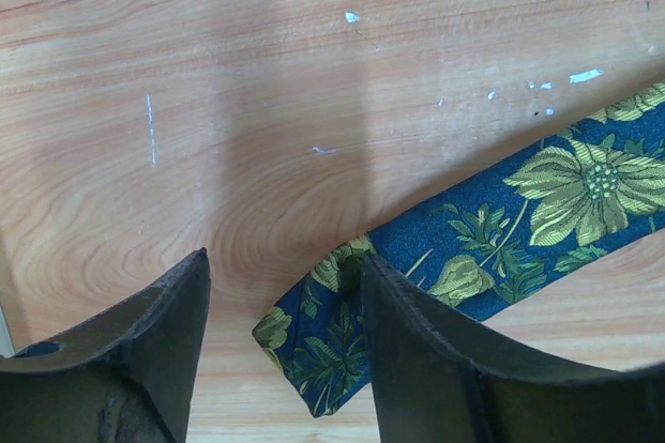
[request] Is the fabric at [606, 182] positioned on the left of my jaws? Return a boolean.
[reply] false
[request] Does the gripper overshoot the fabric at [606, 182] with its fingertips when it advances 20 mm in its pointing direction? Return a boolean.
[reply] true
